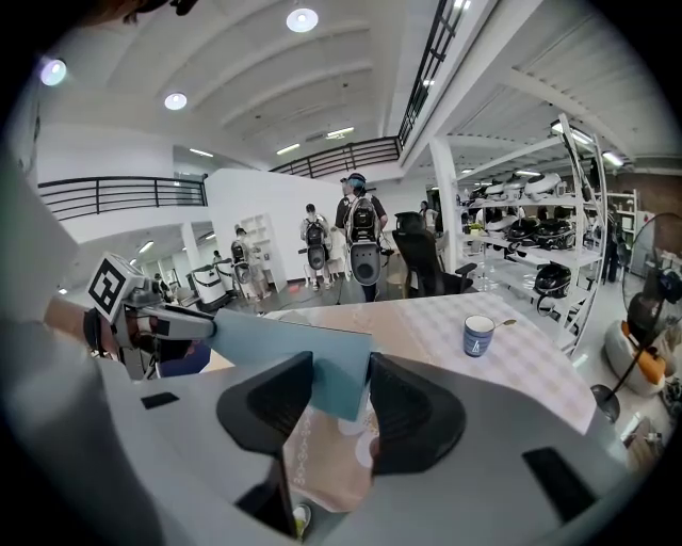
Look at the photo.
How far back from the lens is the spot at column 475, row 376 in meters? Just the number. 0.27
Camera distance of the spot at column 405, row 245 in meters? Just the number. 1.27
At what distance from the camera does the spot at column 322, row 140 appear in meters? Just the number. 6.12
